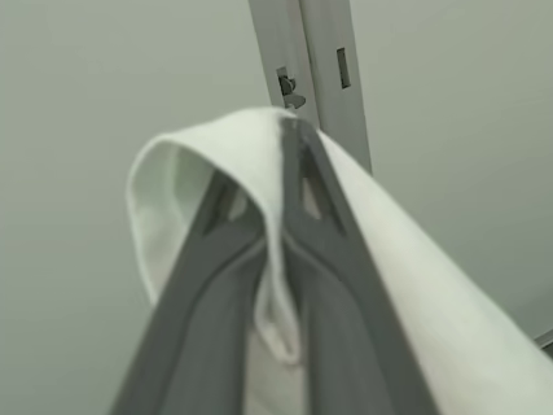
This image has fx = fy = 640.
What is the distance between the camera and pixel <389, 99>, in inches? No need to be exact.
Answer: 20 in
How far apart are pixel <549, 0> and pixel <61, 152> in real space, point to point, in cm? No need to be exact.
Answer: 42 cm
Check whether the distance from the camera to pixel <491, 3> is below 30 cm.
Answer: no
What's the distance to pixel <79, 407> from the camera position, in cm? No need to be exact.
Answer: 54 cm
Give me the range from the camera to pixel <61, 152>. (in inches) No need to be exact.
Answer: 17 in
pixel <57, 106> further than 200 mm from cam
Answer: yes
